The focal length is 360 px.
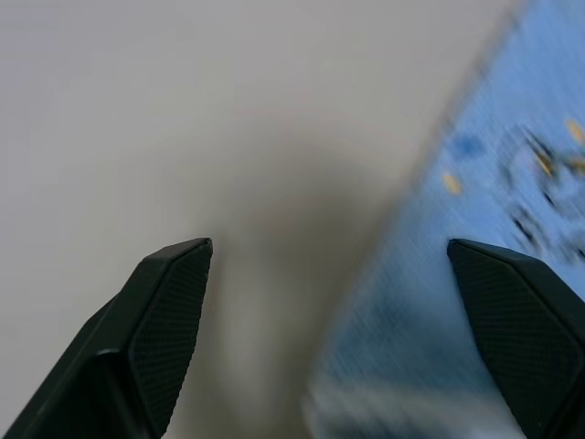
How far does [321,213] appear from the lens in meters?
0.108

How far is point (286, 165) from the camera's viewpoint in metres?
0.113

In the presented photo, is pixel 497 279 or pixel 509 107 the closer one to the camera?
pixel 497 279

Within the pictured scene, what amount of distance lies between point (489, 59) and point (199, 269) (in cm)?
11.8

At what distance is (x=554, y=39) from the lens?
0.119 metres

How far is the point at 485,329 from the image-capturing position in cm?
8.3

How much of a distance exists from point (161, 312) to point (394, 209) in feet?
0.234

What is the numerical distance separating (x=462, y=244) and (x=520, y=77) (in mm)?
68

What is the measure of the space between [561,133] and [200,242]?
113 millimetres

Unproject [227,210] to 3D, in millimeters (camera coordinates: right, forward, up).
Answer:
(-20, 110, 3)

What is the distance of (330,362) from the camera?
94 millimetres

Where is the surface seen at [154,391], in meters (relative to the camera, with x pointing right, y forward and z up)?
(-0.025, 0.064, -0.031)

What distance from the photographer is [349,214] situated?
0.108 meters

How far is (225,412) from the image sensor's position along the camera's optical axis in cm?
9.3

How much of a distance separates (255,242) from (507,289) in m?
0.065

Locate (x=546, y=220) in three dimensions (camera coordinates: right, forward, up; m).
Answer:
(0.075, 0.105, 0.000)

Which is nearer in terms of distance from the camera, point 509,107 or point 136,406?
point 136,406

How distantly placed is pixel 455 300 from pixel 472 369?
1.7cm

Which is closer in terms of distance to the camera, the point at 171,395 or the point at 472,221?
the point at 171,395

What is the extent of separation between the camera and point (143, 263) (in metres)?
0.075

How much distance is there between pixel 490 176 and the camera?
10.9 cm
